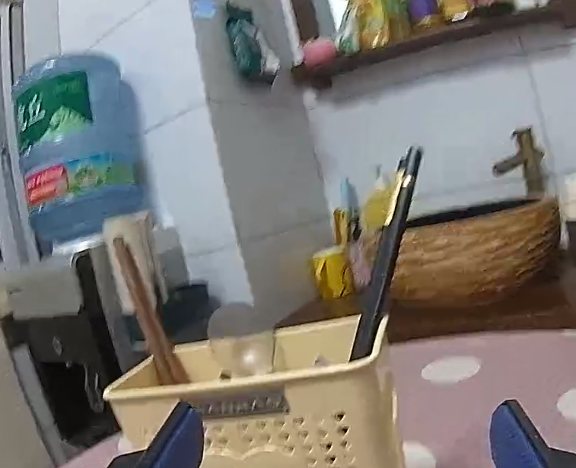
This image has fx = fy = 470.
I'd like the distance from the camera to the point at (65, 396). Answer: 36.4in
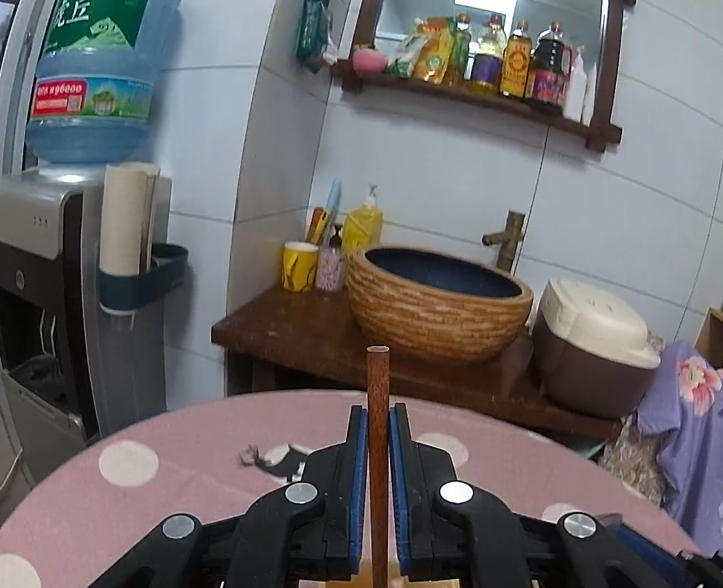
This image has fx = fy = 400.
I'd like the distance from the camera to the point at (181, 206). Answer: 28.4in
